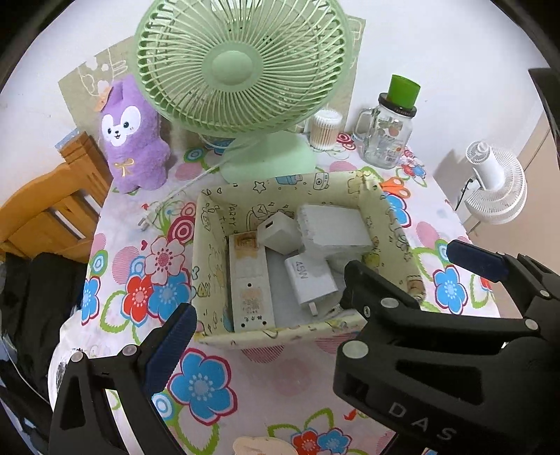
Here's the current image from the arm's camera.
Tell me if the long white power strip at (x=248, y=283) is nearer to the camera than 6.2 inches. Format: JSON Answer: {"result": false}
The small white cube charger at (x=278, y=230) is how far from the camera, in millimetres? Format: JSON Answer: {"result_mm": 235}
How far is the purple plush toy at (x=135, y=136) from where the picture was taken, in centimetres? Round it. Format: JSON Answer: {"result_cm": 26}
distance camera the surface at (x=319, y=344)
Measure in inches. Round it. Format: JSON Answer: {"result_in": 9}
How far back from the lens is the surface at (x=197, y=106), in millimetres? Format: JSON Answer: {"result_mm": 167}
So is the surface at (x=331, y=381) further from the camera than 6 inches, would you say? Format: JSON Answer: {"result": true}
